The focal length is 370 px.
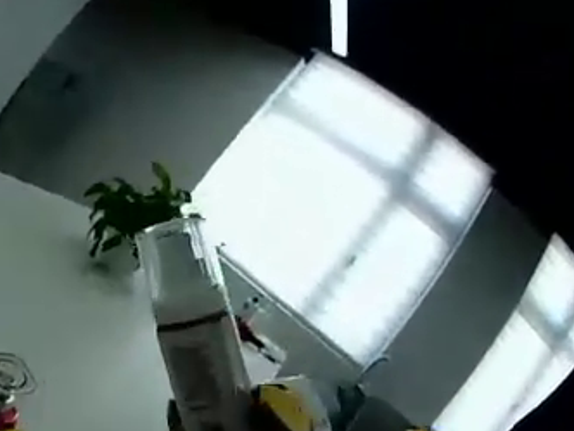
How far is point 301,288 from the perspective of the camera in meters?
2.52

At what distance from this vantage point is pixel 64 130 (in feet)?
9.52

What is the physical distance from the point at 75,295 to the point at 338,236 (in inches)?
80.47

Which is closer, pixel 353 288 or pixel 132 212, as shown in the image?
pixel 132 212

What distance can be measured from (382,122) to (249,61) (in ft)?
3.92

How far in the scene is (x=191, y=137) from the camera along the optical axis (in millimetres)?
2804

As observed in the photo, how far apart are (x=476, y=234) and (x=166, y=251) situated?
2.74 metres

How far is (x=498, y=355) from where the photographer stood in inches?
88.59

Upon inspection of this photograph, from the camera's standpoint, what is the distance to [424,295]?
240.3 cm

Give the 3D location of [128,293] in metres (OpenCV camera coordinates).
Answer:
(-0.465, 0.225, 0.991)

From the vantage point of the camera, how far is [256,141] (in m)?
2.78

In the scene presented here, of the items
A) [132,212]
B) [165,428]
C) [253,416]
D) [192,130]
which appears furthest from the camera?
[192,130]

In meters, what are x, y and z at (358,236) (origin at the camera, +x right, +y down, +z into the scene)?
(0.511, 0.136, 2.569)

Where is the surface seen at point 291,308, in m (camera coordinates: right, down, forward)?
(0.038, 0.641, 2.483)

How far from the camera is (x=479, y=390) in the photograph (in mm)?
2209

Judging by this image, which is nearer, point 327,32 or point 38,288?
point 38,288

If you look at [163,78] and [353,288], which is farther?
[163,78]

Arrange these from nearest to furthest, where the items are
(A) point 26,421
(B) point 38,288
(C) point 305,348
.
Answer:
(A) point 26,421, (B) point 38,288, (C) point 305,348

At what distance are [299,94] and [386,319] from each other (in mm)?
1815

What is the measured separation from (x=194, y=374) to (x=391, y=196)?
261.9 centimetres

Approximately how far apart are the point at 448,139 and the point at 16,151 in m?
3.93

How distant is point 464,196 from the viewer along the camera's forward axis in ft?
8.42

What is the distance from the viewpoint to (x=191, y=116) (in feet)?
9.33
